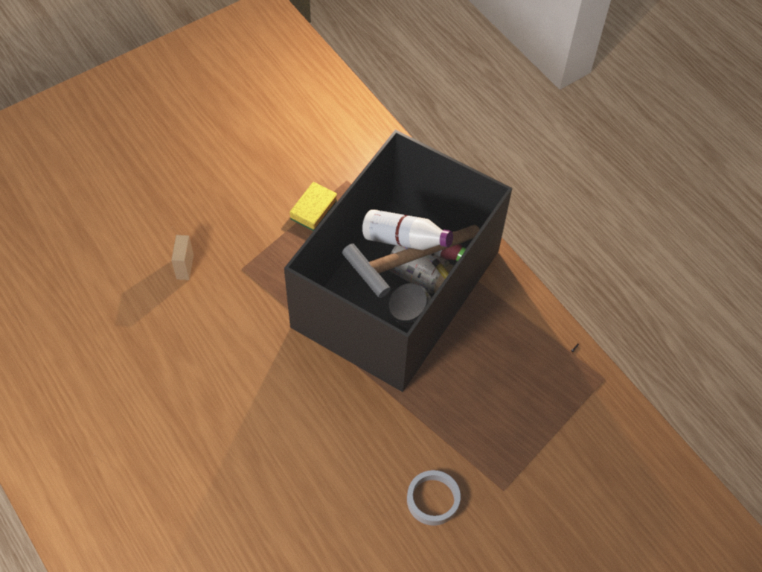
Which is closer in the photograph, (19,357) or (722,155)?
(19,357)

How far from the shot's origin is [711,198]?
319.4 cm

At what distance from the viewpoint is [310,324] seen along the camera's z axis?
2.004 metres

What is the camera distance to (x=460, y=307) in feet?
6.882

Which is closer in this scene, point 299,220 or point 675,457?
point 675,457

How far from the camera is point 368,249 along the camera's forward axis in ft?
7.110

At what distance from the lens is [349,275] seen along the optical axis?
213.3 cm

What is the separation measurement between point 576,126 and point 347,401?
1664 millimetres

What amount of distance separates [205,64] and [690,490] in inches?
55.31

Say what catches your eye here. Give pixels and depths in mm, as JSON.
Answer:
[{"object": "can", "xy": [408, 304], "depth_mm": 2047}, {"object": "battery", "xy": [440, 268], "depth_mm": 2045}]

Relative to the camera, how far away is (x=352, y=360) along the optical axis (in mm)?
2021

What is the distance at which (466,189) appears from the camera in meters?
2.063

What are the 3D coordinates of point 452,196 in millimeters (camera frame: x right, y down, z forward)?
(144, -179, 2106)

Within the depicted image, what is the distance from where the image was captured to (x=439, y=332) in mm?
2036

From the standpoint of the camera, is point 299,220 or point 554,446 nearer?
point 554,446

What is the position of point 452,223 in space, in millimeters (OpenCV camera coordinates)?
(149, -130, 2179)

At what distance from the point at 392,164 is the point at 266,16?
628mm

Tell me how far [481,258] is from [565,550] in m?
0.568
